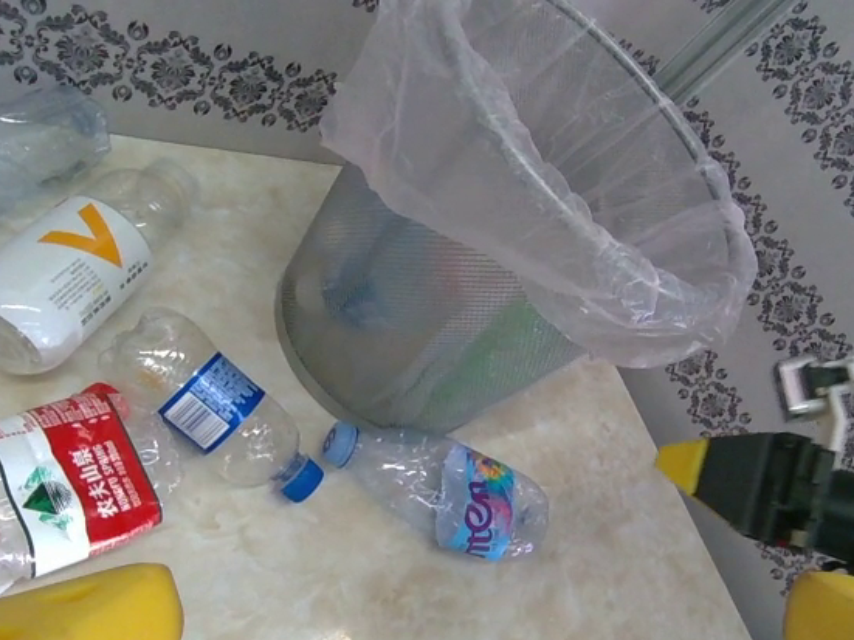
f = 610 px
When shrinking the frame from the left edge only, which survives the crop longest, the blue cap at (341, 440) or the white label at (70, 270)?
The blue cap
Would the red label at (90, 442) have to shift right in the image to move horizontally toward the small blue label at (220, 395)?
Yes
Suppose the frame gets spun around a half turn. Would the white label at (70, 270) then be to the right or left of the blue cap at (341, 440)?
Right
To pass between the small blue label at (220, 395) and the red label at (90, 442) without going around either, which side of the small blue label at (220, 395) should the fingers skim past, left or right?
Left
